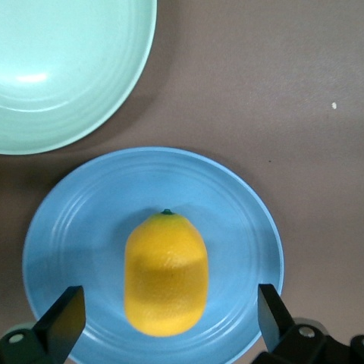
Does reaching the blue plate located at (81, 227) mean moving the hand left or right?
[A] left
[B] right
A
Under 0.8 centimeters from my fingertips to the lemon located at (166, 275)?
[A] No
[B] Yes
A
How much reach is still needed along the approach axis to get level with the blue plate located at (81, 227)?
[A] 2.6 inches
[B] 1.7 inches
A
